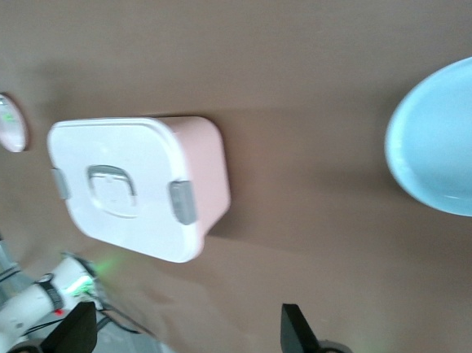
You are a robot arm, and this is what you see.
forward reach from fingertips to the blue plate near <429, 132>: 8.8 in
TCP aim correction toward the blue plate near <429, 132>: right 10.7 in, then up 4.4 in
